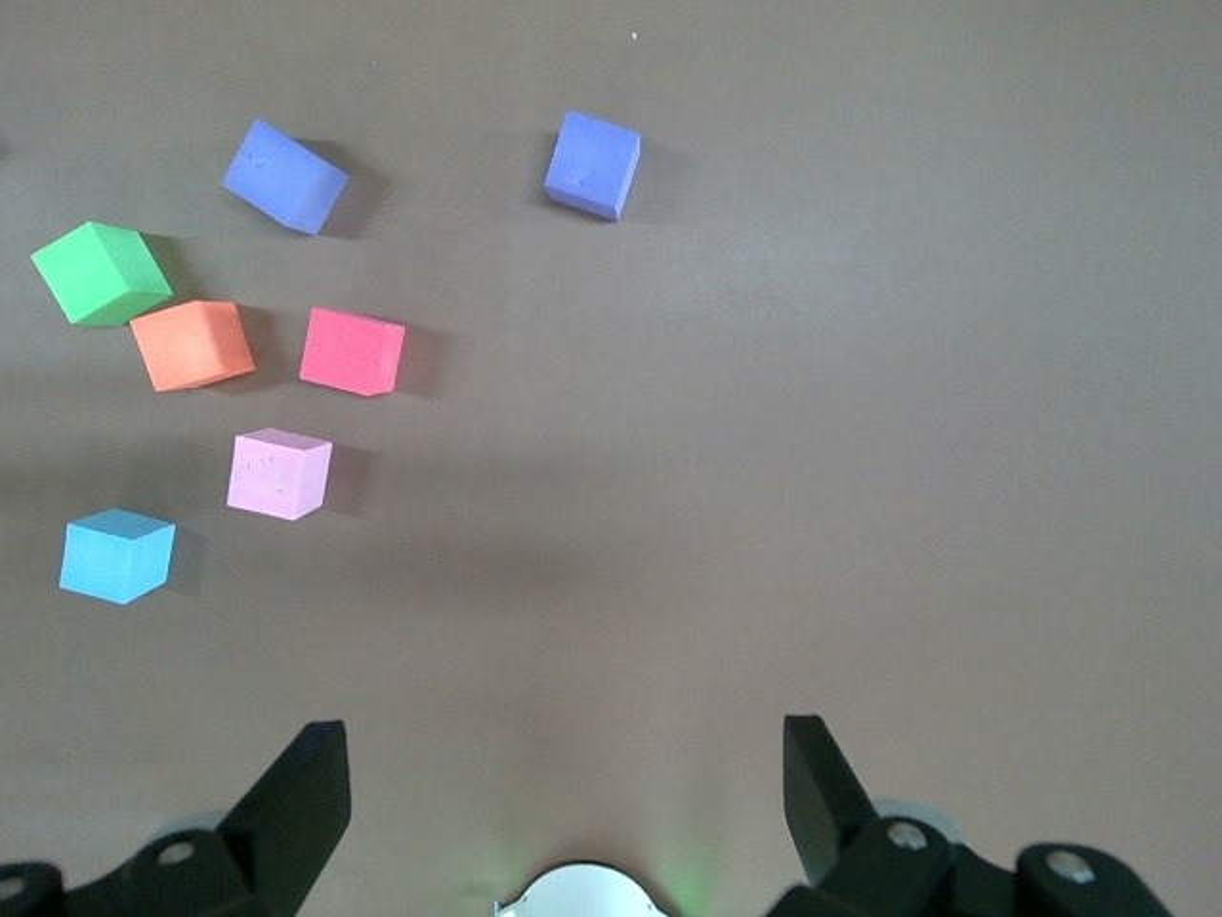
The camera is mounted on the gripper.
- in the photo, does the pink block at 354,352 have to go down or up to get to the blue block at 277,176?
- up
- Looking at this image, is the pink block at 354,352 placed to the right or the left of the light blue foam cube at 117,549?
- right
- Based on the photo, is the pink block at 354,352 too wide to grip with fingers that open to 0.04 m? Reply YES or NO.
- YES
